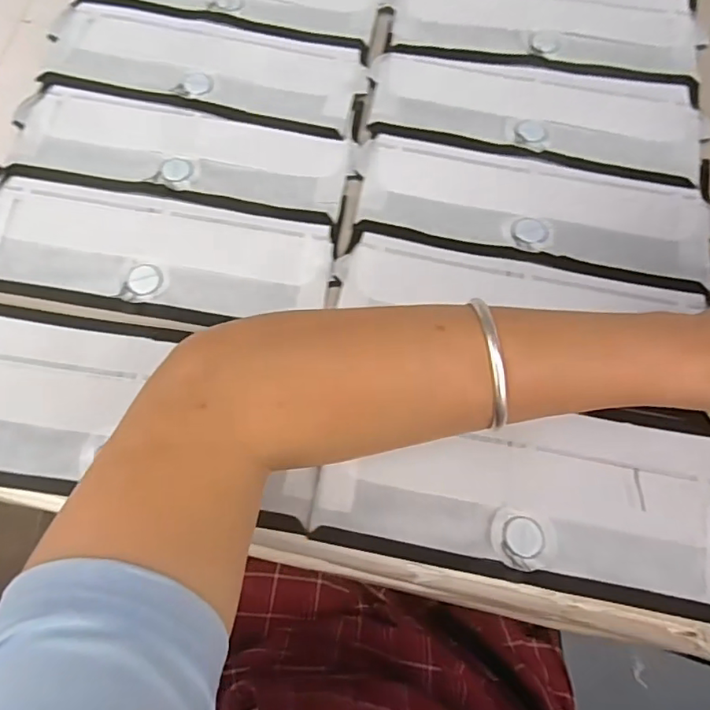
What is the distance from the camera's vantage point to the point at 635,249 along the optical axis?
38.0 cm

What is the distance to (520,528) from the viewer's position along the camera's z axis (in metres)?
0.317

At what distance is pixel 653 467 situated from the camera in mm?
335

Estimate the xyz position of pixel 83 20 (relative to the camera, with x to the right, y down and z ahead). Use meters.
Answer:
(-0.208, -0.255, 0.405)

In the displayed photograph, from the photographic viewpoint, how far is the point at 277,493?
0.314 m

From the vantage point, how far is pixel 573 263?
1.228 feet

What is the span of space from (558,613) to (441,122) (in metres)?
0.325

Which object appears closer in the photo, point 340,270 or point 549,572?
point 549,572

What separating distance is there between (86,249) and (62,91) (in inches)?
5.26

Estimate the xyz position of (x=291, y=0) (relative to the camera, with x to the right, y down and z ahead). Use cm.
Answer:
(-5.1, -27.9, 43.2)

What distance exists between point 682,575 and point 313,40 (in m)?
0.430

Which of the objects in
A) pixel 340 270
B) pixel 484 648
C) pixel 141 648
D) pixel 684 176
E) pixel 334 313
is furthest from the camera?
pixel 484 648

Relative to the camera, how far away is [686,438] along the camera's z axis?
341 mm

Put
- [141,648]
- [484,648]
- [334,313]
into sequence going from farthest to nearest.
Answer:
[484,648] → [334,313] → [141,648]

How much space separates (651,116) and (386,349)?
1.055 ft

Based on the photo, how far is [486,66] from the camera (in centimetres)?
42.3

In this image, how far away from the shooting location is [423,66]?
0.419 meters

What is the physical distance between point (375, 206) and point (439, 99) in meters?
0.102

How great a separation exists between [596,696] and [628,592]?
0.521 m

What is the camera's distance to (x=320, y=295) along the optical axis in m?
0.355

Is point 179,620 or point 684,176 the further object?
point 684,176

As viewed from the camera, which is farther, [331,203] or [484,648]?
[484,648]

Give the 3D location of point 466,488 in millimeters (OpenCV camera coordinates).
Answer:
(62, 76, 322)
